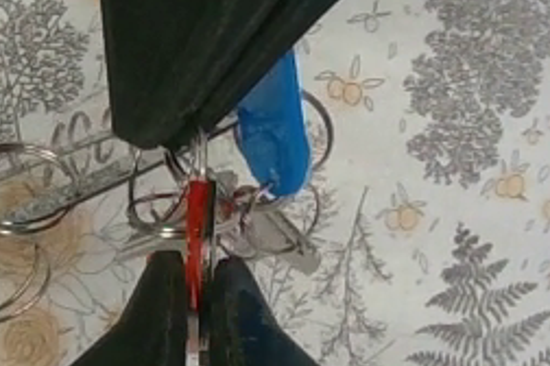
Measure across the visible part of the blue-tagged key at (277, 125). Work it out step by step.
Actual size ≈ 1.2 cm
Opposite edges: (238, 132), (303, 121)
Size in the image = √((303 - 238)² + (132 - 121)²) = 66 px
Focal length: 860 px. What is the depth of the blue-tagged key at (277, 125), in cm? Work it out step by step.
Distance = focal length · actual size / size in the image = 860 · 1.2 / 66 = 15.6 cm
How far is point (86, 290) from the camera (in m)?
0.33
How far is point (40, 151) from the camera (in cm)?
31.7
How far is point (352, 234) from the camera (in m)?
0.37
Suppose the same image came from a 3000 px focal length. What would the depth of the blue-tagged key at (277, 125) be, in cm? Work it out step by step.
Distance = focal length · actual size / size in the image = 3000 · 1.2 / 66 = 54.5 cm
